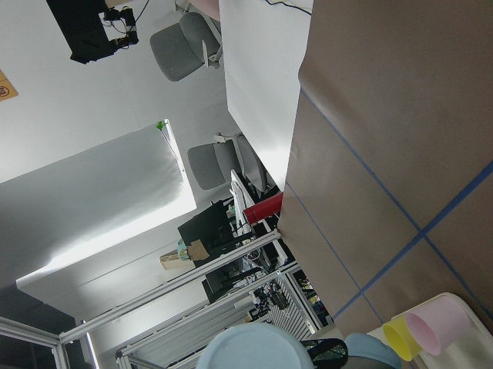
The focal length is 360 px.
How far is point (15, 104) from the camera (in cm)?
254.7
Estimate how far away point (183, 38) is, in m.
2.496
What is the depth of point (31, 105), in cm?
261.2
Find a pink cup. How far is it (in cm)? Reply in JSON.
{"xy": [441, 320], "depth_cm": 56.8}
